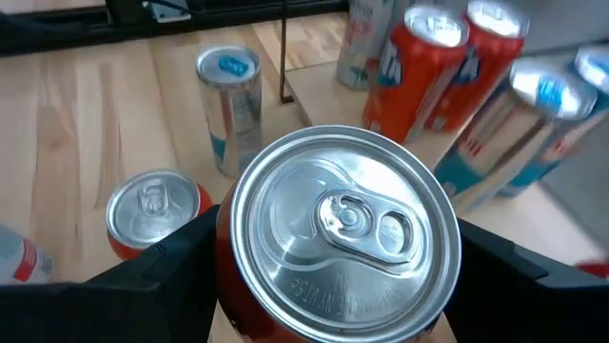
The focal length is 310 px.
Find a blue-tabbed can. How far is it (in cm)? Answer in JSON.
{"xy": [542, 100], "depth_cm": 18.8}
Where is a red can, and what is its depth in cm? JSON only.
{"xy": [425, 48], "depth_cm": 24.1}
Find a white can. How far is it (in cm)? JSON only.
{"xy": [26, 263], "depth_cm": 23.3}
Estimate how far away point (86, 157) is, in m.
0.341
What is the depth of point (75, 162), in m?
0.336
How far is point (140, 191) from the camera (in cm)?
19.0
